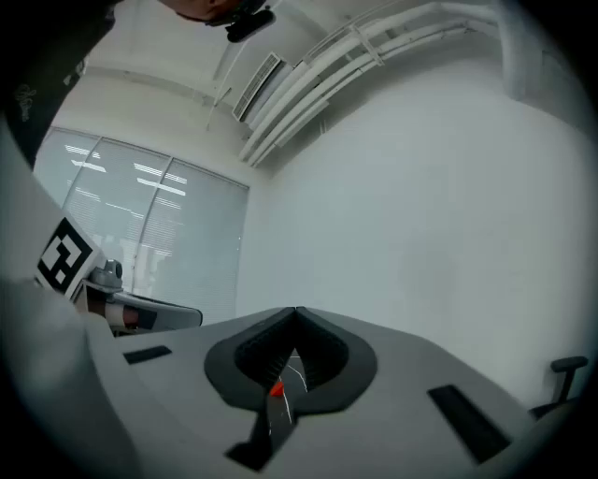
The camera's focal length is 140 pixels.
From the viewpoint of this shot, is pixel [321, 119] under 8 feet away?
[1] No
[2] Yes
2

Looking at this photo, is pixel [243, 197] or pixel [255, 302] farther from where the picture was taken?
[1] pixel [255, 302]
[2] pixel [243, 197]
2

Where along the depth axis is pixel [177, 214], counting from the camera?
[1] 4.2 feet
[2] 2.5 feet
1

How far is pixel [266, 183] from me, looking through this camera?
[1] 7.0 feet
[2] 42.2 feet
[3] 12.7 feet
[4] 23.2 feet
1

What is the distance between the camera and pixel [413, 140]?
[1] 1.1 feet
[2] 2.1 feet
2

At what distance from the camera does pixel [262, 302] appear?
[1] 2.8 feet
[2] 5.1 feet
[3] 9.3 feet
2

